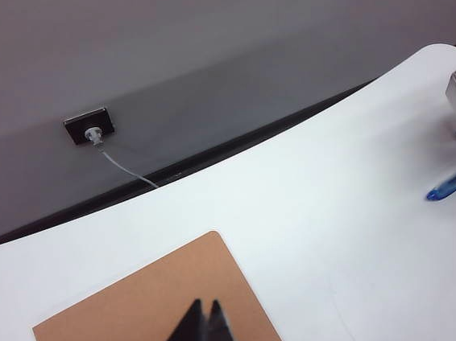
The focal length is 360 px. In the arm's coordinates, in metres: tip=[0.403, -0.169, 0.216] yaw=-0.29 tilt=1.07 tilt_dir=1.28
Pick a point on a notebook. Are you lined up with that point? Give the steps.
Notebook: at (138, 304)
Going straight down, the gripper lands: below the picture
Offset right in the picture ~ -0.079 m
Offset up in the picture ~ 0.054 m
Picture right, in the arm's axes = (cos(yaw), sin(yaw)) = (cos(-0.29), sin(-0.29)) = (0.958, -0.286)
Picture up, in the arm's axes = (-sin(yaw), cos(yaw)) = (0.286, 0.958)
Move = offset right * picture right + offset up * picture up = -0.079 * (0.958, -0.286) + 0.054 * (0.286, 0.958) = (-0.060, 0.074) m
Goal = tip + move = (0.403, -0.169) + (-0.060, 0.074) = (0.343, -0.095) m
Length of the move = sqrt((-0.060)**2 + 0.074**2) = 0.095 m
Lined up (within 0.02 m)? 0.095 >= 0.02, so no
